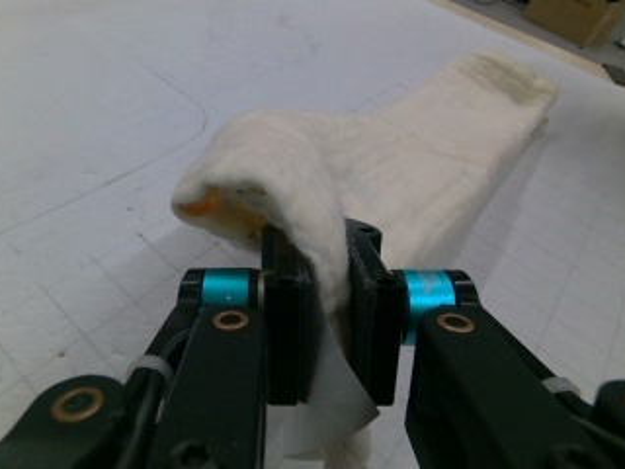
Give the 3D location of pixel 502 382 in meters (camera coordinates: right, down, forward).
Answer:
(0.027, 0.021, 0.063)

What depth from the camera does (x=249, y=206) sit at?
0.12 m

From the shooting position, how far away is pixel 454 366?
2.57 inches

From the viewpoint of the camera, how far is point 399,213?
0.19 metres

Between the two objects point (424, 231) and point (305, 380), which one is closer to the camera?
point (305, 380)

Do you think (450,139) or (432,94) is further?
(432,94)

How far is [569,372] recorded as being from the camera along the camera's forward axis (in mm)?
169

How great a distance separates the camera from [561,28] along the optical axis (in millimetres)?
2570

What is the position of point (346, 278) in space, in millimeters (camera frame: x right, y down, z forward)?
(8, 10, 99)

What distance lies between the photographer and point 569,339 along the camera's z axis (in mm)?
180

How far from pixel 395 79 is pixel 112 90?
0.19m

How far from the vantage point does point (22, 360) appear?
0.12m

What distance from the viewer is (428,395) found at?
0.244 ft

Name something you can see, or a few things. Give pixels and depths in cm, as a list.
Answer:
- cloth (409, 165): 21.0 cm

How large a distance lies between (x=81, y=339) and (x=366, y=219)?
11.7cm

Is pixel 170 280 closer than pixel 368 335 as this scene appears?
No

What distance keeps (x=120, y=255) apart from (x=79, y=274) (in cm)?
1.6

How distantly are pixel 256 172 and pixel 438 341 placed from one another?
0.06 metres
